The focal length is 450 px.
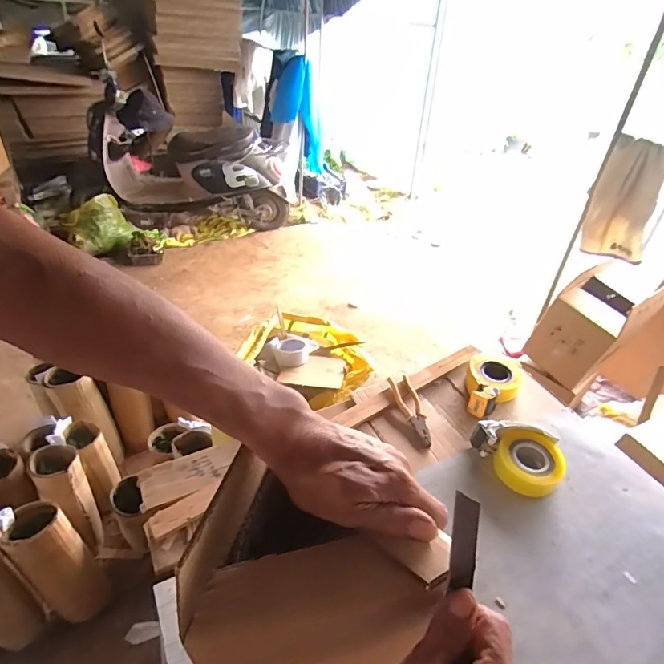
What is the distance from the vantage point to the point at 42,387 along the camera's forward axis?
4.879 feet

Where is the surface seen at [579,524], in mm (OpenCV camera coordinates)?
(455, 355, 824)

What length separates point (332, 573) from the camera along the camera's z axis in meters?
0.307

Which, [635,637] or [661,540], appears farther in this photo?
[661,540]

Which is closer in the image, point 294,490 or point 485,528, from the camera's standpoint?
point 294,490

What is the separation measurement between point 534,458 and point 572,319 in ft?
2.961

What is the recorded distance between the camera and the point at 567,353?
166.8 cm

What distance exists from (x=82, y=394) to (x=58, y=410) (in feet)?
0.387

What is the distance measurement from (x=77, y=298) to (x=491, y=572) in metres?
0.760

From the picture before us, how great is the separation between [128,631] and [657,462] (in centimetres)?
176.4

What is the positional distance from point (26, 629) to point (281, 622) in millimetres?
1324

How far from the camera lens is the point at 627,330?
1.565m

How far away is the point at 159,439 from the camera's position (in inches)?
57.50

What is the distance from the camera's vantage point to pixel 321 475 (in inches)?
12.49

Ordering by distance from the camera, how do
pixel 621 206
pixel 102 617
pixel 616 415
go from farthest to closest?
pixel 616 415 > pixel 621 206 > pixel 102 617

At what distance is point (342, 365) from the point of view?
119.3 cm

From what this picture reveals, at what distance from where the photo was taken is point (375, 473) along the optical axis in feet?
1.062

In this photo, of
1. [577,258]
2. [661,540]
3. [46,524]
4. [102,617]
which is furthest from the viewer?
[577,258]

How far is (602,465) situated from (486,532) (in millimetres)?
326

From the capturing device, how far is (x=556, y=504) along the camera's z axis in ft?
2.802

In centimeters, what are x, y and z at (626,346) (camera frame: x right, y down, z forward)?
(148.0, 7.5, 224.8)

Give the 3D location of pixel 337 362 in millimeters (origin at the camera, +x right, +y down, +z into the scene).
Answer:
(14, 83, 1204)

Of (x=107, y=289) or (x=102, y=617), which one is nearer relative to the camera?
(x=107, y=289)
